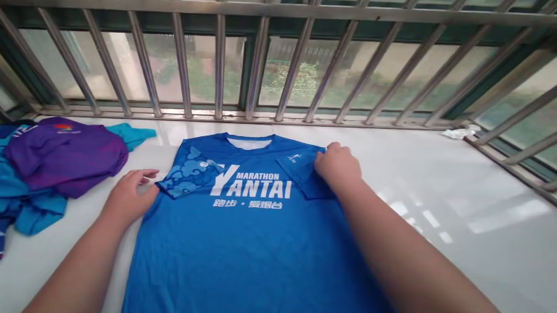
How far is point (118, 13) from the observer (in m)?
0.391

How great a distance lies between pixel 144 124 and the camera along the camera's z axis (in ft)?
2.156

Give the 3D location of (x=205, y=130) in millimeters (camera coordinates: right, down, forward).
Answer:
(-262, -120, 774)

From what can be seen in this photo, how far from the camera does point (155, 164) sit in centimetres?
79.6

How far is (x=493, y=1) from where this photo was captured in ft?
1.806

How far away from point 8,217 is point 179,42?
0.601 metres

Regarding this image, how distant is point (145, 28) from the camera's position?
46.7 centimetres

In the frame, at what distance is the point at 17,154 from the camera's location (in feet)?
1.169

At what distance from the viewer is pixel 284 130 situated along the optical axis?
30.04 inches

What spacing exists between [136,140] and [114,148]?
0.086 meters

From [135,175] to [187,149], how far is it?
18.1 cm

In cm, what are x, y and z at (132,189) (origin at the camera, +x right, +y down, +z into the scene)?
(-28.1, 8.7, 41.5)

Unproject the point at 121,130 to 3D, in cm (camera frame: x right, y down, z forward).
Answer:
(-44.9, -9.3, 56.7)

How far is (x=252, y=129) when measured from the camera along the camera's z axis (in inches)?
29.38

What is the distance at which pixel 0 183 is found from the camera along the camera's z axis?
350 mm
